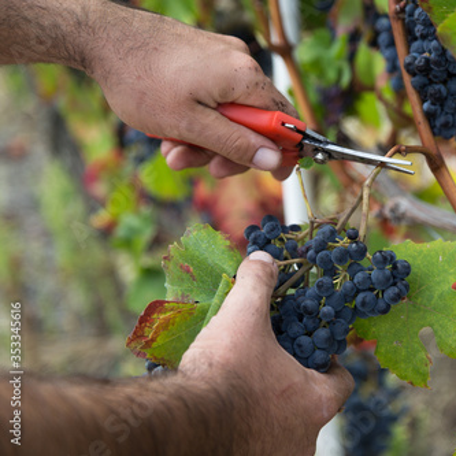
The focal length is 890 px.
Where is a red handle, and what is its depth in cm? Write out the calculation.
Position in the image: (264, 128)
Edge pixels: (148, 134), (300, 138)
Size in pixels = √((300 - 148)² + (138 - 134)²) = 152 px
Physical size ≈ 10.7 cm
Depth = focal length · physical size / size in pixels = 890 · 10.7 / 152 = 62.7 cm
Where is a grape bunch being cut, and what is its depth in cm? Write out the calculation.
Position in the image: (325, 285)
Edge pixels: (247, 228), (369, 317)
Size in pixels = √((369 - 247)² + (317 - 228)²) = 151 px
Physical size ≈ 9.4 cm
Depth = focal length · physical size / size in pixels = 890 · 9.4 / 151 = 55.4 cm
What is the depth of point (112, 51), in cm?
64.5
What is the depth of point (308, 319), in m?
0.55
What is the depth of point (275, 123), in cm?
62.1
